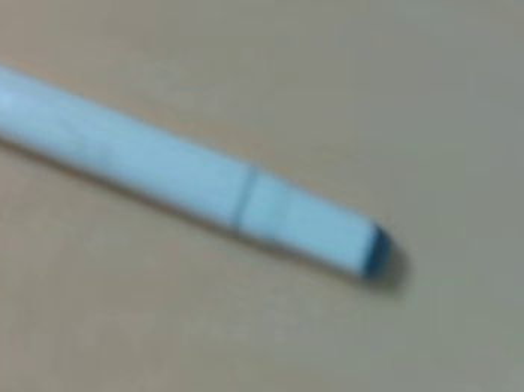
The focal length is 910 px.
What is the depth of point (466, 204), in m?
0.240
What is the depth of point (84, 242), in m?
0.229
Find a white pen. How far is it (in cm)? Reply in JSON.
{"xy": [218, 190], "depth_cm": 21.9}
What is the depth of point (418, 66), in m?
0.241
